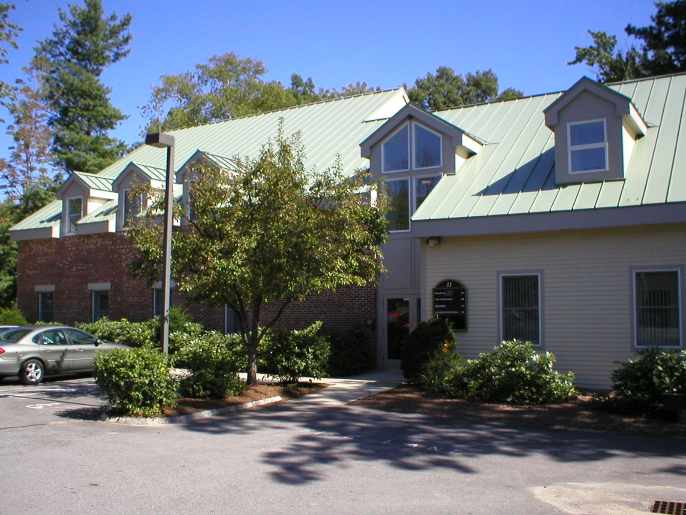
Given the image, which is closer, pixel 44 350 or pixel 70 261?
pixel 44 350

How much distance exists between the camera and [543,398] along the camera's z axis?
41.3 ft

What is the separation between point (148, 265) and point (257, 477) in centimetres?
686

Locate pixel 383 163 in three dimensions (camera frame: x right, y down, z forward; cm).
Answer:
(113, -261, 1845)

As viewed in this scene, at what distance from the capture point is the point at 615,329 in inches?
549

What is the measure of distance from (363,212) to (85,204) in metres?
16.0

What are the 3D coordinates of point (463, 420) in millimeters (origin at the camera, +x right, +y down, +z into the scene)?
(2074, 2803, 11375)

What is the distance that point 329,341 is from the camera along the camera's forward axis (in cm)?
1712

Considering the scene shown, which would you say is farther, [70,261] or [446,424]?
[70,261]

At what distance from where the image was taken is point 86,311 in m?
25.4

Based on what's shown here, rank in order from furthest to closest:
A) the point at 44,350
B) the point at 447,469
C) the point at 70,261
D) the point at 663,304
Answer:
1. the point at 70,261
2. the point at 44,350
3. the point at 663,304
4. the point at 447,469

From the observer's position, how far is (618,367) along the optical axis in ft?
45.3

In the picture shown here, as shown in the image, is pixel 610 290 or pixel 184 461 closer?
pixel 184 461

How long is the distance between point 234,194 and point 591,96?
8.49 metres

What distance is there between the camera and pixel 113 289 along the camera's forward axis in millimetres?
24641

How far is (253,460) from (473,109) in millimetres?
16137

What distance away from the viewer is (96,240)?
2514 cm

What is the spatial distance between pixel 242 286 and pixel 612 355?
7.86 metres

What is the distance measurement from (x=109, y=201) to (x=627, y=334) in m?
20.2

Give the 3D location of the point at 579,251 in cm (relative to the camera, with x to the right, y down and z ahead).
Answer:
(514, -13, 1438)

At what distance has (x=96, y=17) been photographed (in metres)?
46.7

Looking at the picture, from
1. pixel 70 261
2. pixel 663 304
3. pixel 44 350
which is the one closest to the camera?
pixel 663 304

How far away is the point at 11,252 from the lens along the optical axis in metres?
36.4
